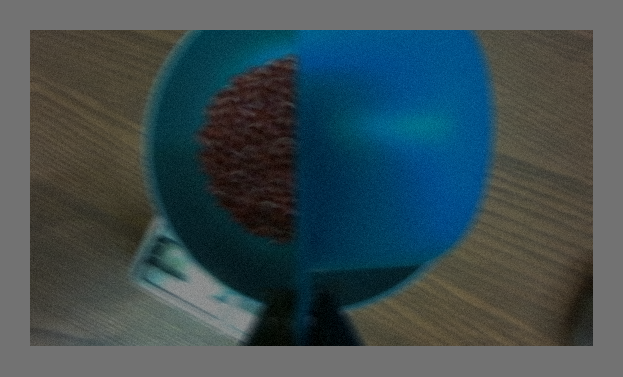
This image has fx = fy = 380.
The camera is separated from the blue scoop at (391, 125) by 8.6 cm.
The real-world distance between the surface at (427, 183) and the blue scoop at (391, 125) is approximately 1.7 cm.
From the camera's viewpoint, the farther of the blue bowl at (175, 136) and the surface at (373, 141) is the blue bowl at (175, 136).
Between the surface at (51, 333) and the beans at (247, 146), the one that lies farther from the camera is the surface at (51, 333).
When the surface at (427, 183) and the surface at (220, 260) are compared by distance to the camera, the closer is the surface at (427, 183).
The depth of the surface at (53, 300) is 29.5 cm.
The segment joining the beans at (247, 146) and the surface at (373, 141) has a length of 15.1 cm.
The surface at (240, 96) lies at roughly 22.7 cm from the camera.
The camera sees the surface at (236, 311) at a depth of 28.0 cm.
